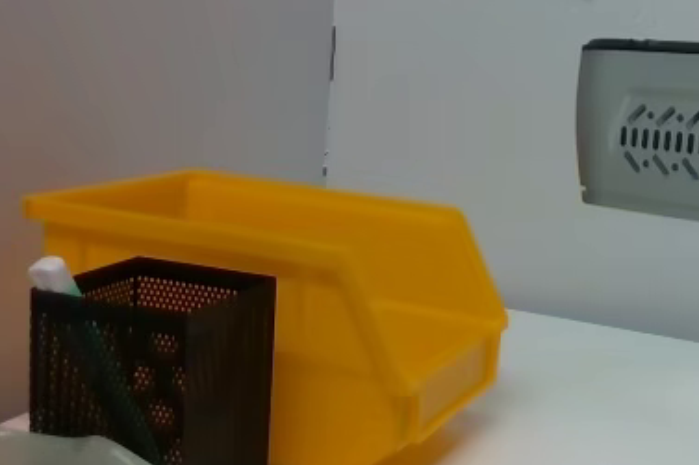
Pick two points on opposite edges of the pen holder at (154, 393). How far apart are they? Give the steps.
Physical size ≈ 9.7 cm
Opposite edges: (29, 401), (270, 411)
Size in the image = sqrt((270 - 29)^2 + (411 - 401)^2) = 241 px
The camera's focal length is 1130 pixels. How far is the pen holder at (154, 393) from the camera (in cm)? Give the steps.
Depth = focal length * physical size / size in the image = 1130 * 9.7 / 241 = 45.5 cm
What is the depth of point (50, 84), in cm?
64.0
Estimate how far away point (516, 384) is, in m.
0.713
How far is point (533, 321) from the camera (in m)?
0.856
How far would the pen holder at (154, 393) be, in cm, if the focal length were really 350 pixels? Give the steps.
Depth = focal length * physical size / size in the image = 350 * 9.7 / 241 = 14.1 cm
